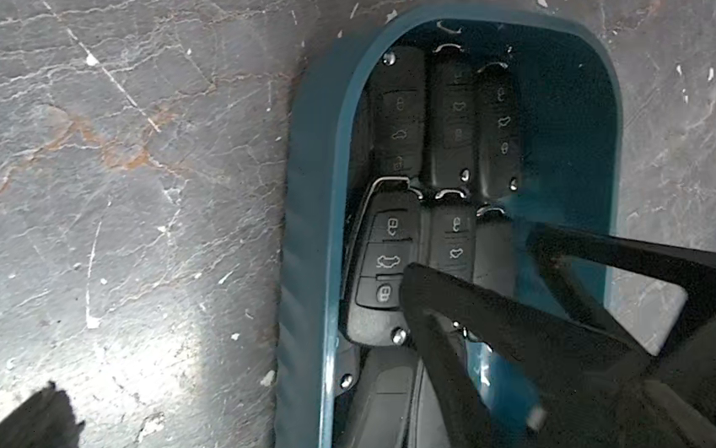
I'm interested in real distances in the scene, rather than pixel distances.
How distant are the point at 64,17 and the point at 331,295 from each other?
0.133 meters

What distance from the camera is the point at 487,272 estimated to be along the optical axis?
0.314 meters

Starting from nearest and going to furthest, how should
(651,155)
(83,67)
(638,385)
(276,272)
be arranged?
1. (638,385)
2. (83,67)
3. (276,272)
4. (651,155)

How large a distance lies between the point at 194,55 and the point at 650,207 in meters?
0.353

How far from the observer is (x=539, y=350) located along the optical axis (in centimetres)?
14.8

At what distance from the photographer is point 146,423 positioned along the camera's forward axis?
0.820 feet

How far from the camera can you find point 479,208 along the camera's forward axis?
311mm

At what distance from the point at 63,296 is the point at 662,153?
40.0 centimetres

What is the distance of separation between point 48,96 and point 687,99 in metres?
0.432

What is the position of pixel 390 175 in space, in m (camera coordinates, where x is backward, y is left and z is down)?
(-0.264, -0.015, -0.022)

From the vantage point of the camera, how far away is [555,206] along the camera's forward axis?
308 millimetres

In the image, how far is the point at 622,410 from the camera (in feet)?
0.343

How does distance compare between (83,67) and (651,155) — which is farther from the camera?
(651,155)

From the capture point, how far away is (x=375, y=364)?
28.6 cm

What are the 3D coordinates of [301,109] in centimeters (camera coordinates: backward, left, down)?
(-22.8, 2.3, -4.5)

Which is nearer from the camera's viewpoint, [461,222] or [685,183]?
[461,222]

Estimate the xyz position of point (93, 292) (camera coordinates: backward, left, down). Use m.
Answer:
(-0.224, 0.102, 0.023)

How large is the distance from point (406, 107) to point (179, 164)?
0.104m

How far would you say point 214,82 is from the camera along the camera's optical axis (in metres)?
0.228

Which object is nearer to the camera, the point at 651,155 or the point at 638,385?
the point at 638,385

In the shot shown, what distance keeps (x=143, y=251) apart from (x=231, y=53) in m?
0.083

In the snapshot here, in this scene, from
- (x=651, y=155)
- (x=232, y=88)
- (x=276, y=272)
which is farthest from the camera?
(x=651, y=155)

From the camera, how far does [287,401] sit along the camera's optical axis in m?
0.250
